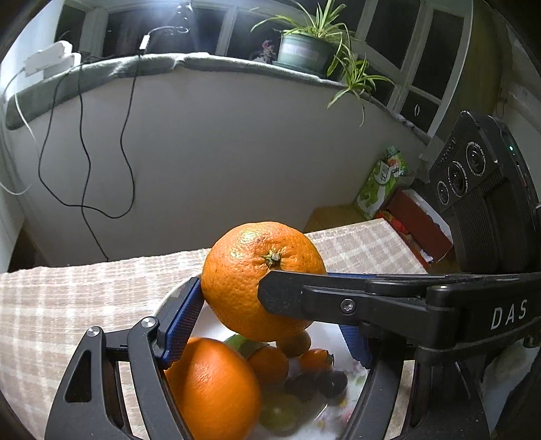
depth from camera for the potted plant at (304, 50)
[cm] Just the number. 36.3
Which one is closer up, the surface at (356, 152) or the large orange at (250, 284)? large orange at (250, 284)
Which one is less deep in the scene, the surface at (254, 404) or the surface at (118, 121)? surface at (254, 404)
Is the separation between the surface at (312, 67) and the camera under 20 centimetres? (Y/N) N
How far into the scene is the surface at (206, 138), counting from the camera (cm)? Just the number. 39.7
